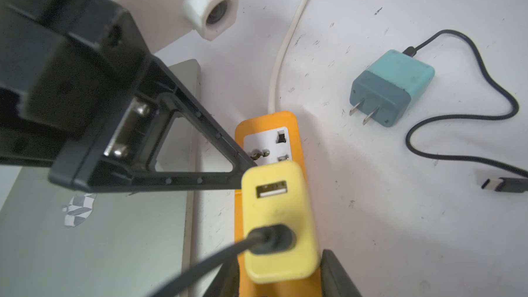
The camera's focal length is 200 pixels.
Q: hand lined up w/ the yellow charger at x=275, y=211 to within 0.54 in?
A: No
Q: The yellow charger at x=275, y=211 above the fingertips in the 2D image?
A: Yes
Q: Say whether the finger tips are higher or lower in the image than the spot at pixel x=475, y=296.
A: Higher
